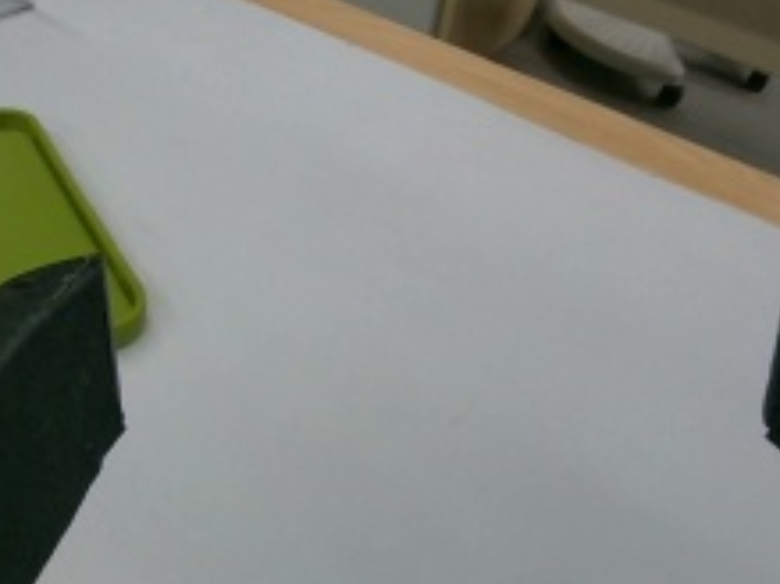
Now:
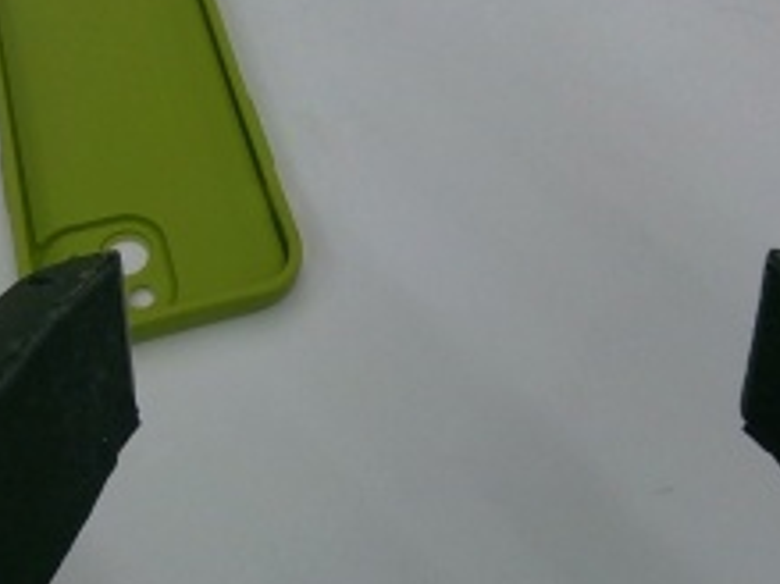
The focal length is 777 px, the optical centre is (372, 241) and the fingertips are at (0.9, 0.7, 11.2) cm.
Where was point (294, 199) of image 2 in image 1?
[138, 272]
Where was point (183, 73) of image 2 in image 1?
[35, 202]
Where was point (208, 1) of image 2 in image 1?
[51, 155]
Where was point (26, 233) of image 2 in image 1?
out of view
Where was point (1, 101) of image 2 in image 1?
out of view
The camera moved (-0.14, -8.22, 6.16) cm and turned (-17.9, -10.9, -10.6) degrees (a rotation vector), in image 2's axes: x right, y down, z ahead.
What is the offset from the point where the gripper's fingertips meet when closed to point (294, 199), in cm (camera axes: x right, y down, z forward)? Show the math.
Match in image 1: (138, 272)
Lens distortion: small
Corrected for the turn = (138, 272) rotated by (17.9, 10.9, 10.6) degrees = (307, -3)
Parallax in y = -3 - 199 = -202 px
Pixels from centre = -3 - 241 = -244 px
Depth = (focal length · move down - pixels from centre · move ahead) / parallax = (777 · (-8.22) - (-244) · 6.16) / (-202) = (-6386.94 - (-1503.04)) / (-202) = -4883.9 / (-202) = 24.2 cm
Right of the camera = (x - centre x) · depth / focal length = (294 - 372) · 24.2 / 777 = -2.4 cm
Down from the camera = (y - centre y) · depth / focal length = (199 - 241) · 24.2 / 777 = -1.3 cm
Offset = (right, down, depth) - fingertips = (-2.4, -1.3, 24.2) - (0.9, 0.7, 11.2) = (-3.3, -2.0, 13.0) cm
Would closing now pinch that exact spot? no
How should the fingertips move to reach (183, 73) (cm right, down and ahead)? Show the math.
Match in image 1: (35, 202)
Lens distortion: small
Corrected for the turn = (35, 202) rotated by (17.9, 10.9, 10.6) degrees = (216, -93)
Parallax in y = -93 - 73 = -166 px
Pixels from centre = -93 - 241 = -334 px
Depth = (focal length · move down - pixels from centre · move ahead) / parallax = (777 · (-8.22) - (-334) · 6.16) / (-166) = (-6386.94 - (-2057.44)) / (-166) = -4329.5 / (-166) = 26.1 cm
Right of the camera = (x - centre x) · depth / focal length = (183 - 372) · 26.1 / 777 = -6.3 cm
Down from the camera = (y - centre y) · depth / focal length = (73 - 241) · 26.1 / 777 = -5.6 cm
Offset = (right, down, depth) - fingertips = (-6.3, -5.6, 26.1) - (0.9, 0.7, 11.2) = (-7.2, -6.3, 14.9) cm
Would closing now pinch that exact spot? no
